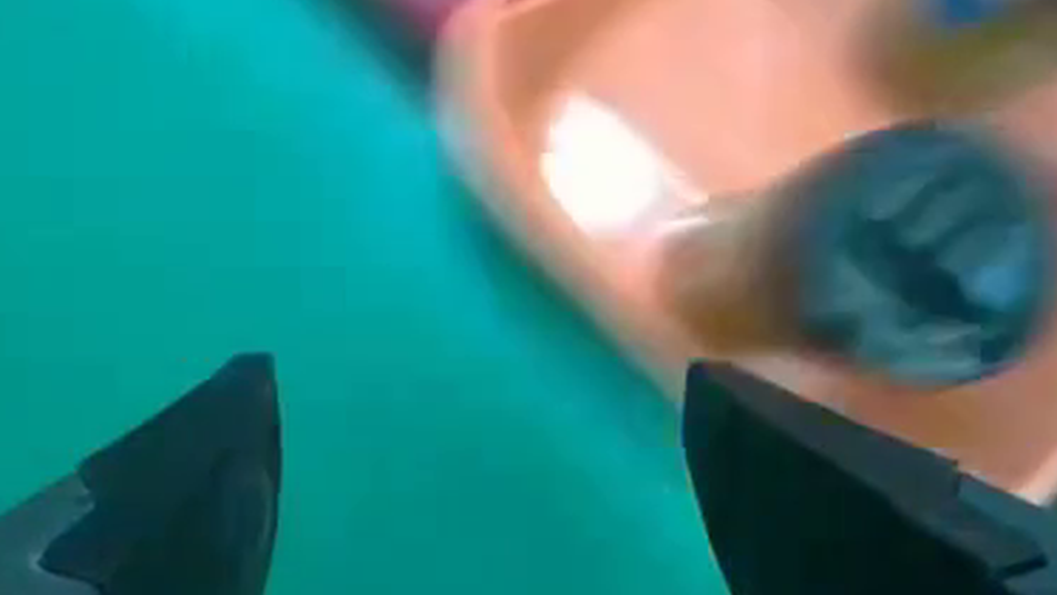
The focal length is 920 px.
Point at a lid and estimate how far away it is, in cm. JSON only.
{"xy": [916, 233], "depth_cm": 14.7}
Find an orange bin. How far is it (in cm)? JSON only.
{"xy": [653, 72], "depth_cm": 25.6}
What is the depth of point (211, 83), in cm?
27.1
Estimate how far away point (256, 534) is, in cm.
9.0
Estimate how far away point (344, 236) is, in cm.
26.3
